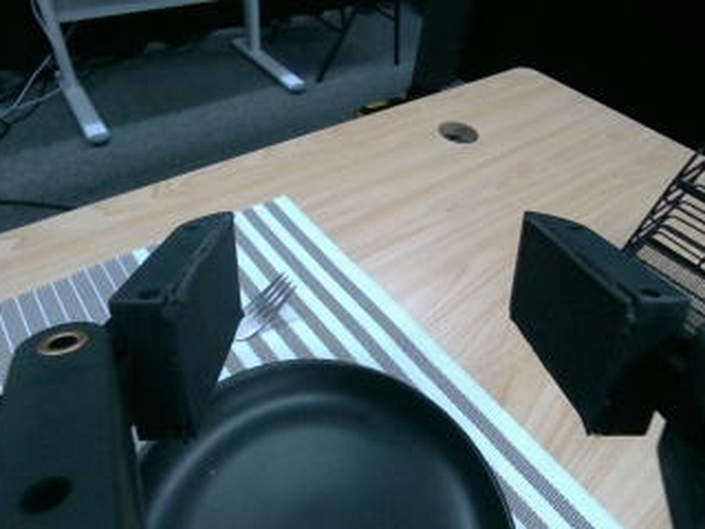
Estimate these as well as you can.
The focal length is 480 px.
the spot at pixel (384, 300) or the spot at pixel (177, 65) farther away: the spot at pixel (177, 65)
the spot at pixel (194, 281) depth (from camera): 81 mm
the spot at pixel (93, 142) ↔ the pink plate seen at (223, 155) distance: no pink plate in this image
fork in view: yep
